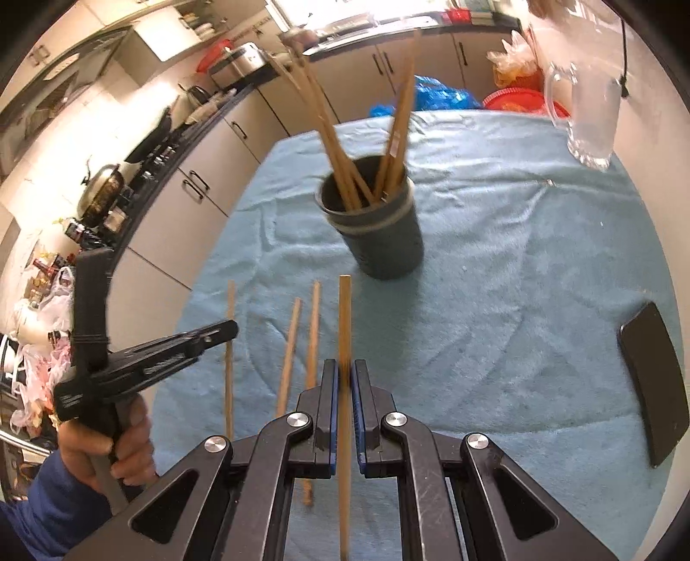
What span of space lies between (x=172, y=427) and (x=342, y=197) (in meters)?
0.37

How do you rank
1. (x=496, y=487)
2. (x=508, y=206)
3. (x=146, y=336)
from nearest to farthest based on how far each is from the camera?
(x=496, y=487) → (x=508, y=206) → (x=146, y=336)

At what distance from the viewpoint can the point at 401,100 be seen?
15.6cm

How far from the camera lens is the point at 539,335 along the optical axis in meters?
0.18

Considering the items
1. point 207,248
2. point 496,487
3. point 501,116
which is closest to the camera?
point 496,487

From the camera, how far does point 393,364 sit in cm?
23.0

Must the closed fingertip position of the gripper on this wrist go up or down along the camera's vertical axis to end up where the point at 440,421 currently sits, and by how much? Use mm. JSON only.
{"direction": "down", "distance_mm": 65}

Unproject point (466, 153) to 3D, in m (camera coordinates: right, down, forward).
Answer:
(0.181, -0.207, 0.307)

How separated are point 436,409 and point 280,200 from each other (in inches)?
14.75

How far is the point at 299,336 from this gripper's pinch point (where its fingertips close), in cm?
15.7

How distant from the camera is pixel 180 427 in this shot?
0.934 feet

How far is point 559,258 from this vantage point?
20.2 cm

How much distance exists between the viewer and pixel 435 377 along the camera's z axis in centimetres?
21.0

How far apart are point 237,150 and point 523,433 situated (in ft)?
4.74

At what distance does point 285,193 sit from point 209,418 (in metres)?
0.36

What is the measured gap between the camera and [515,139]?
0.29 m

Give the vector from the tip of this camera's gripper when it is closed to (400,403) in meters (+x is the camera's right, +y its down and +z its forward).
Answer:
(0.051, 0.054, 0.082)

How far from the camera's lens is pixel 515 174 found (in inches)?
10.25

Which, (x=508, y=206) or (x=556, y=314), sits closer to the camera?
(x=556, y=314)

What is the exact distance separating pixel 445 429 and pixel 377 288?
0.501ft

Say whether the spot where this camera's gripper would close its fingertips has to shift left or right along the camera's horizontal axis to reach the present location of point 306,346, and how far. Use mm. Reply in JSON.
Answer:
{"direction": "left", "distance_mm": 36}

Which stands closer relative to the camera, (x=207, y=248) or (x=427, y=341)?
(x=427, y=341)

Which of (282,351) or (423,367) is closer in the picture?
(423,367)

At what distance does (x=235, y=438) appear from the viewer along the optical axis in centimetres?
25.0

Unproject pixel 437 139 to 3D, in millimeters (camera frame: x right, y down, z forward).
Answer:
(152, -250, 343)

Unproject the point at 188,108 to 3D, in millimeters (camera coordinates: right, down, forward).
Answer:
(-1001, -1255, 1193)

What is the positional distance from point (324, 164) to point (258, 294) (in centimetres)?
25.1
